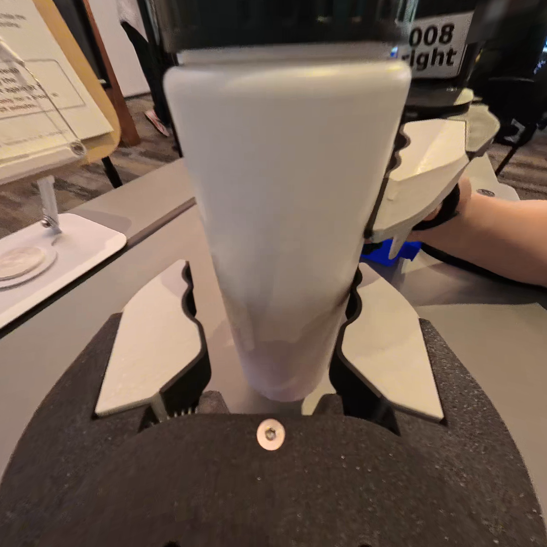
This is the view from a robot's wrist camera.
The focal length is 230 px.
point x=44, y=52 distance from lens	9.0 in.
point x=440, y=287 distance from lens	12.3 in.
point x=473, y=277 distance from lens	12.9 in.
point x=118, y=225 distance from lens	15.1 in.
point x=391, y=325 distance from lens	3.3 in.
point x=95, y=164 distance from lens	88.3 in.
